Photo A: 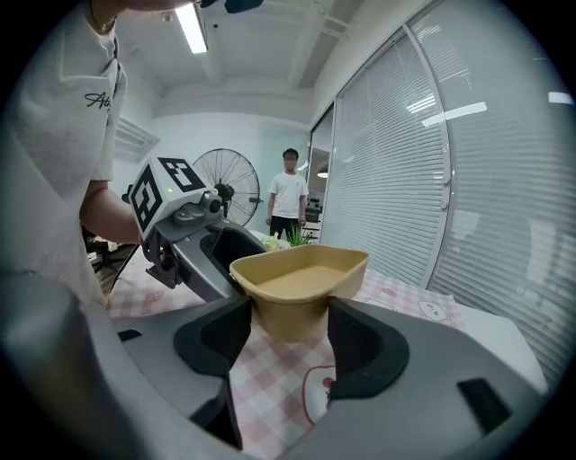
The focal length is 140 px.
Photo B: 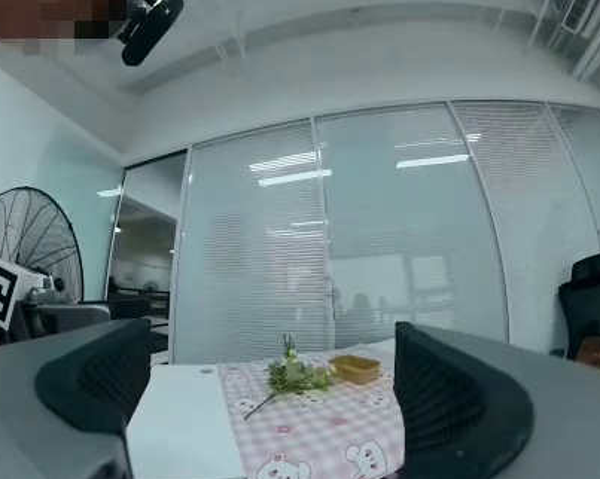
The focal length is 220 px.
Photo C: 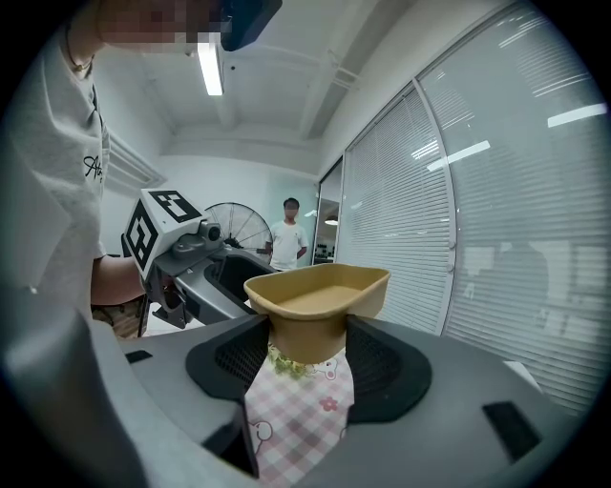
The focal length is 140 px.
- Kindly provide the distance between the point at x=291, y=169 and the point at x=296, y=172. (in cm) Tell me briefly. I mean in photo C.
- Best guess: 10 cm.
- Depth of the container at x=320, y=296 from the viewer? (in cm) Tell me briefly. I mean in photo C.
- Close to 16 cm.
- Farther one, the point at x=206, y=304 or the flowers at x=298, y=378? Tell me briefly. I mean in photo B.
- The point at x=206, y=304 is farther.
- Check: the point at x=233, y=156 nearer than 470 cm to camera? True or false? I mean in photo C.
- true
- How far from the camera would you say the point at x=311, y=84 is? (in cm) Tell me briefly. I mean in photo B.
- I'd say 164 cm.
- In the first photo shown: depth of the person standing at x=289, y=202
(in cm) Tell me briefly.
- 156 cm.
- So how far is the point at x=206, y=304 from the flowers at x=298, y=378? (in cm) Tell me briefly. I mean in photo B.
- It comes to 104 cm.
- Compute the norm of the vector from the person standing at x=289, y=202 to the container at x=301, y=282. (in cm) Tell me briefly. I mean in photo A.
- Somewhere around 147 cm.
